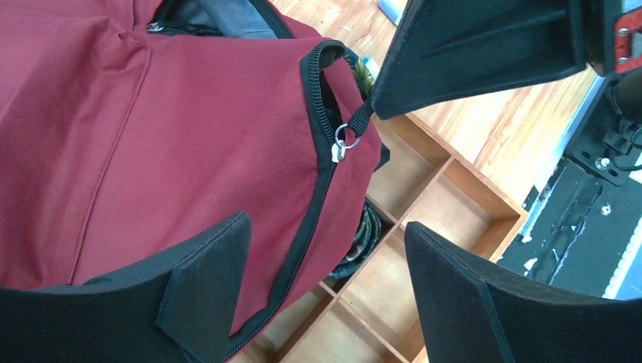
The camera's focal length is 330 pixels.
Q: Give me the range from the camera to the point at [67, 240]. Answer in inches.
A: Roughly 8.2 in.
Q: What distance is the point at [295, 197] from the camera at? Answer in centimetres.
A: The depth is 16.8 cm.
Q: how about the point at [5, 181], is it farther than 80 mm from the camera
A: yes
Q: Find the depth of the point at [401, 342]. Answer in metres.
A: Maybe 0.309 m.
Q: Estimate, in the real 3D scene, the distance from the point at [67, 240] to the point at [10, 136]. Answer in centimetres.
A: Around 7.5 cm, point to point.
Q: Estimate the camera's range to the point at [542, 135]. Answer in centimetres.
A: Approximately 36.6 cm.
